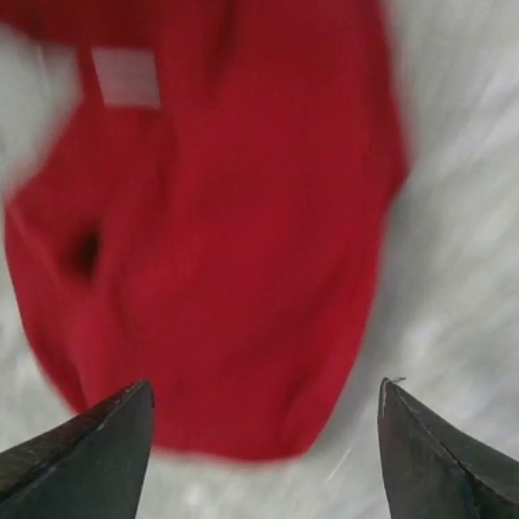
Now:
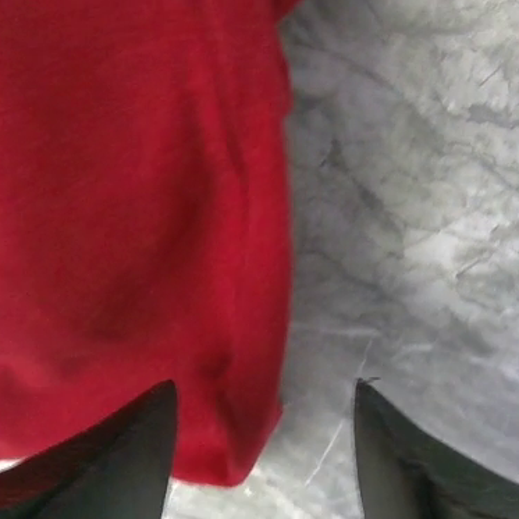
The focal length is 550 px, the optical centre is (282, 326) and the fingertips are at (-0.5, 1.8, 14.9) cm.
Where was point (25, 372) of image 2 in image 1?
[208, 364]
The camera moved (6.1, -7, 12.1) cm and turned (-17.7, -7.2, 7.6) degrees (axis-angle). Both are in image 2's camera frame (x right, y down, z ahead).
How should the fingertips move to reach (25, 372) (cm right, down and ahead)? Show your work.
Same point in image 1: (208, 364)
Lens distortion: small
Without the rotation = (208, 364) rotated by (17.7, 7.2, -7.6) degrees = (271, 197)
Parallax in x = 271 - 25 = 246 px
Pixels from centre = 271 - 282 = -11 px
Depth = (focal length * move right - pixels from centre * move ahead) / parallax = (550 * 6.1 - (-11) * 12.1) / 246 = (3355 - (-133.1)) / 246 = 3488.1 / 246 = 14.2 cm
Right of the camera = (x - centre x) * depth / focal length = (25 - 282) * 14.2 / 550 = -6.6 cm
Down from the camera = (y - centre y) * depth / focal length = (372 - 326) * 14.2 / 550 = 1.2 cm
From the fingertips = (right, down, depth) - fingertips = (-6.6, 1.2, 14.2) - (-0.5, 1.8, 14.9) = (-6.1, -0.6, -0.7) cm
Between the fingers? no
